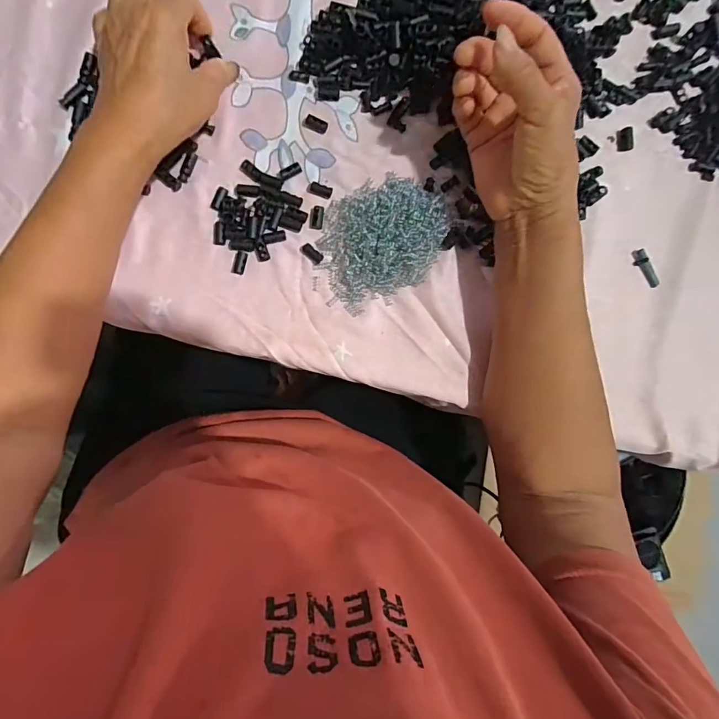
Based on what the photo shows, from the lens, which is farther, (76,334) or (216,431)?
(216,431)

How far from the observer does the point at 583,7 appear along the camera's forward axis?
0.373m

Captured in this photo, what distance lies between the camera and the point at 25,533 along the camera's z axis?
0.250 m

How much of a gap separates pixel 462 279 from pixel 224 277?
20.5cm

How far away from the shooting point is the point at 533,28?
0.280 m

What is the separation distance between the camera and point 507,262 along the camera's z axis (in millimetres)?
326

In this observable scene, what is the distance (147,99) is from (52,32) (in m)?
0.170

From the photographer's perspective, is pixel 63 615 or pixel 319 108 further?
pixel 319 108

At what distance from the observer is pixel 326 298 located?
37.1cm

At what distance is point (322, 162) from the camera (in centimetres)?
37.1

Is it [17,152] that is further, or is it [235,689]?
[17,152]

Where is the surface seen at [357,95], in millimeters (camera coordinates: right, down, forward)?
(-2, -227, 371)

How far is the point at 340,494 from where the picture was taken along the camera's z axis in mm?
309

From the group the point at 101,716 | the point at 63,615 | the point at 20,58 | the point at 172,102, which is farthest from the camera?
the point at 20,58

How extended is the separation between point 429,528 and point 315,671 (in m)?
0.129

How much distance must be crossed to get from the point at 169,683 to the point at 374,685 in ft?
0.269

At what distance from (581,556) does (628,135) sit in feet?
1.130

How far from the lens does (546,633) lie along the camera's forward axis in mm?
224

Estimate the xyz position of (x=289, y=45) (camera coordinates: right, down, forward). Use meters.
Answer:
(-0.060, -0.271, 0.370)

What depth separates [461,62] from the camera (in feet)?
0.912

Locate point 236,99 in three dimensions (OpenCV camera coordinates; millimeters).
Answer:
(-105, -222, 367)

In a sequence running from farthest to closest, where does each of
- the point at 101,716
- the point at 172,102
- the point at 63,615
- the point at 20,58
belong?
the point at 20,58
the point at 172,102
the point at 63,615
the point at 101,716

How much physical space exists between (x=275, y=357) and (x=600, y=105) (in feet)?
1.170
